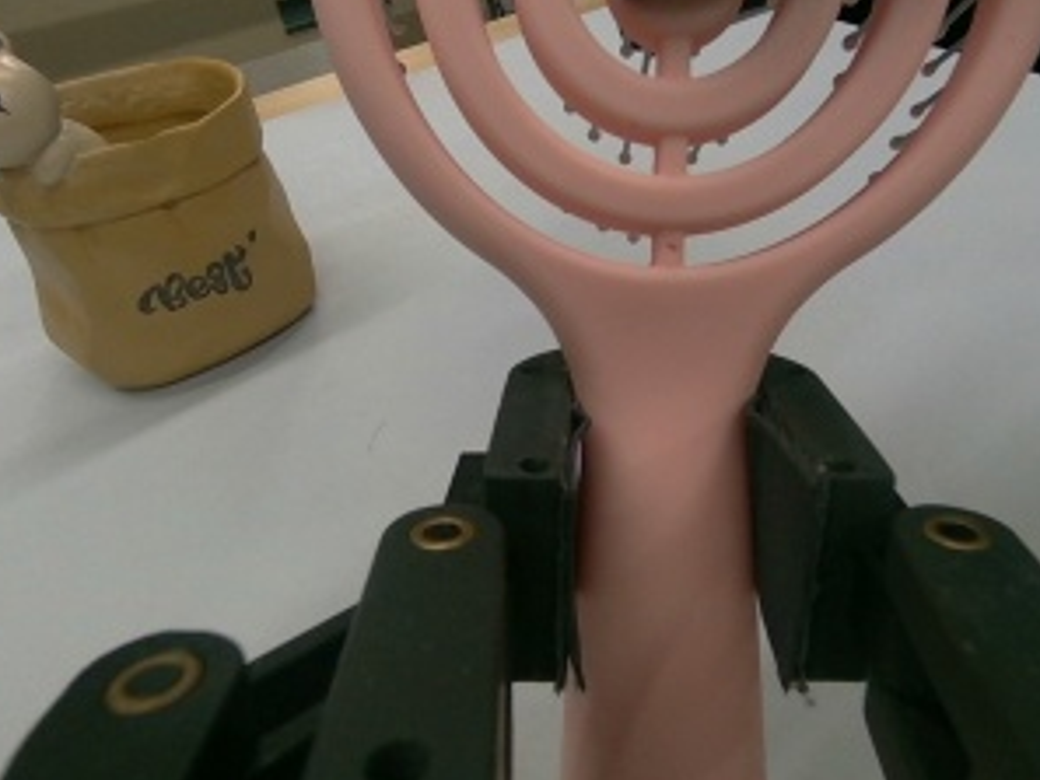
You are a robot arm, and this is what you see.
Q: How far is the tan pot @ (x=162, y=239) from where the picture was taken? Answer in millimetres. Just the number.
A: 216
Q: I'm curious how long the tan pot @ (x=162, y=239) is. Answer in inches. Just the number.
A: 4.0
